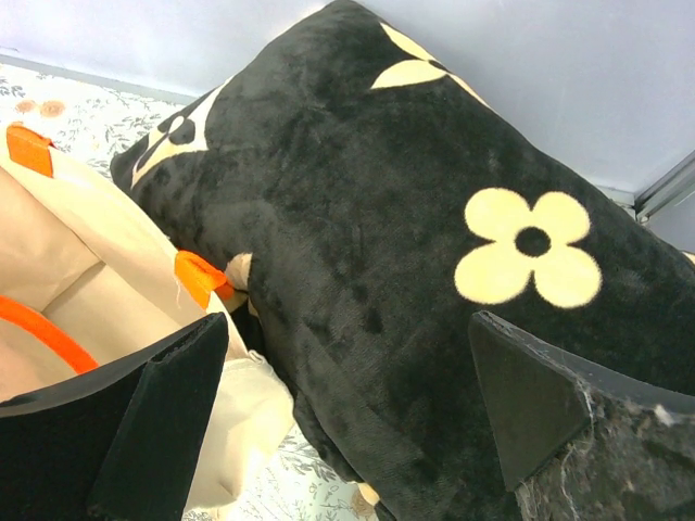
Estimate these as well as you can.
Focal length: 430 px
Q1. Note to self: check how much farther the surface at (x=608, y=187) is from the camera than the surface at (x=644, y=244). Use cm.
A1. about 34.2 centimetres

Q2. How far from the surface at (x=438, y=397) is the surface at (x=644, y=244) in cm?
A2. about 19.5 centimetres

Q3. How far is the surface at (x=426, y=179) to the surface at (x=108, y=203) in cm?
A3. about 24.7 centimetres

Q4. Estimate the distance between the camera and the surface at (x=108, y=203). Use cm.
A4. about 32.9 centimetres

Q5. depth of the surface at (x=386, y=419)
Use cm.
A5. about 31.5 centimetres

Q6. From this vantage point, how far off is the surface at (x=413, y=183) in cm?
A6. about 32.0 centimetres

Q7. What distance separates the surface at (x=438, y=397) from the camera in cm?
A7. about 29.3 centimetres

